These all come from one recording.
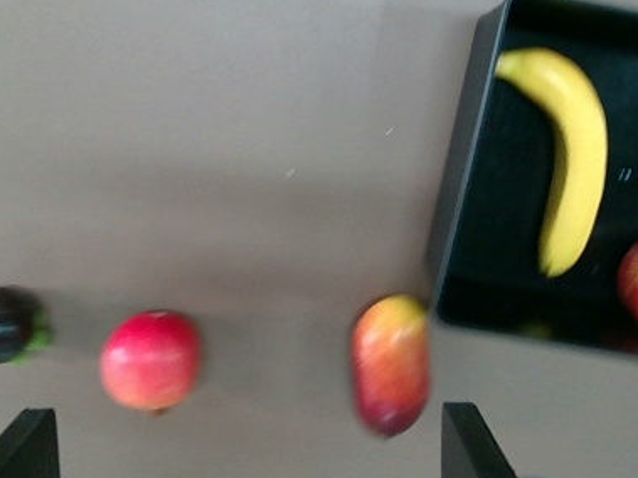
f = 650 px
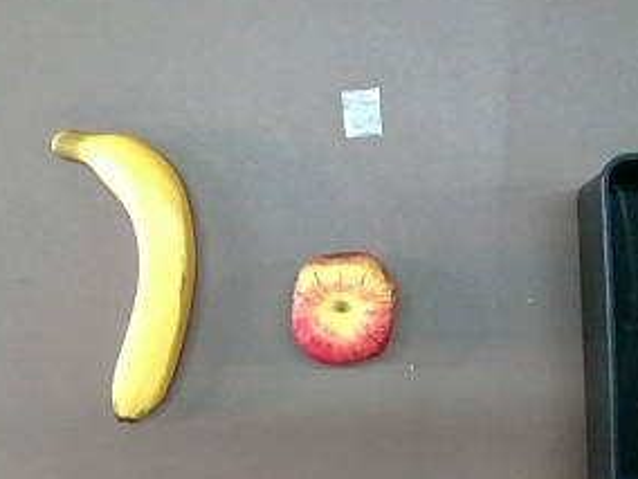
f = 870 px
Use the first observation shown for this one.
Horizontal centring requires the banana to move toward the left.
